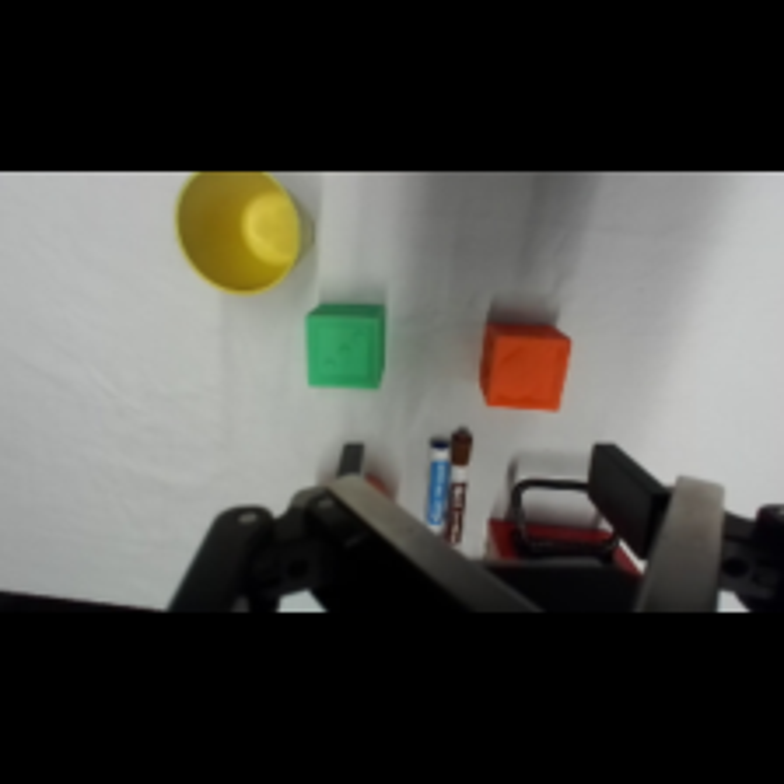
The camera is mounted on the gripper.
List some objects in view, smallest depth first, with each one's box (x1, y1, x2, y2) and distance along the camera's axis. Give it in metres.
orange cube: [480, 326, 570, 410]; 0.314 m
green cube: [308, 304, 385, 388]; 0.316 m
yellow cup: [178, 172, 312, 294]; 0.338 m
brown marker: [444, 427, 472, 546]; 0.381 m
blue marker: [427, 441, 452, 536]; 0.384 m

